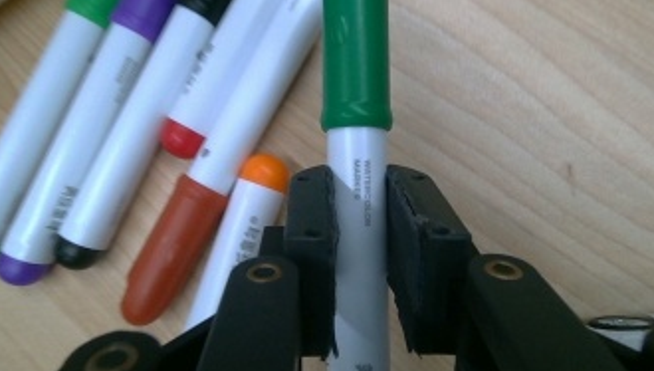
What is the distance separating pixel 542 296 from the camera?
0.064 metres

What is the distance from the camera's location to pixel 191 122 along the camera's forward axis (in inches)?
5.12

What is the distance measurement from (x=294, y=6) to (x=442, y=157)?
6.5cm

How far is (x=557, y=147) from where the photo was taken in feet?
0.437

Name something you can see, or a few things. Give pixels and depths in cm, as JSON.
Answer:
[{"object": "green-capped marker", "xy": [357, 42], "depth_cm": 9.1}]

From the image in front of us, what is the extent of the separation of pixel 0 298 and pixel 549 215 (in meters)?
0.181

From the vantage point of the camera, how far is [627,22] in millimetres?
135

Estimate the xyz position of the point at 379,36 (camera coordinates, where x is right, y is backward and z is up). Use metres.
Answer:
(0.011, -0.092, 0.032)

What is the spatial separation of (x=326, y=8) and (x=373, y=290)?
62 mm

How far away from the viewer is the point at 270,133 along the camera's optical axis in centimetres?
14.1

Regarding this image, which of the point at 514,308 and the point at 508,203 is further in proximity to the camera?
the point at 508,203

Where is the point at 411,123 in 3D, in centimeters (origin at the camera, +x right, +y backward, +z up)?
(2.7, -13.8, 2.0)

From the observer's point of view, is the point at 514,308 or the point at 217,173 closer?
the point at 514,308

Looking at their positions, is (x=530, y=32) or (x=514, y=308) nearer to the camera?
(x=514, y=308)

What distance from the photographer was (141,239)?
0.142m

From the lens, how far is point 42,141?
0.454 feet

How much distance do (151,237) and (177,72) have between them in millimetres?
51

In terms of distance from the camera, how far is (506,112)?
0.136 m
